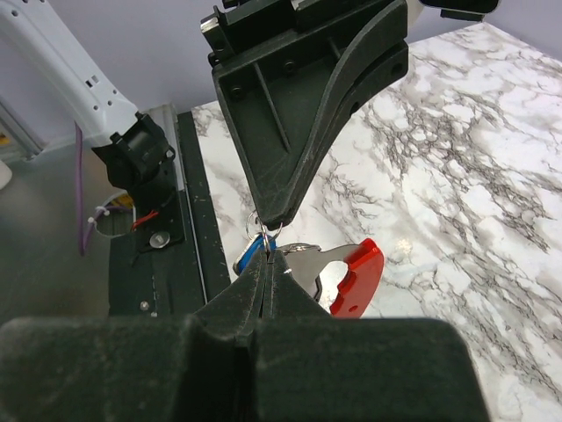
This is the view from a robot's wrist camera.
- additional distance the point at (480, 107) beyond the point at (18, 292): 11.6 centimetres
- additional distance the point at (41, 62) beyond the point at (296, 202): 20.9 centimetres
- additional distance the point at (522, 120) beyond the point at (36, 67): 18.5 centimetres
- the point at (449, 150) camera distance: 54.5 centimetres
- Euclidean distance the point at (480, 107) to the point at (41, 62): 65.4 centimetres
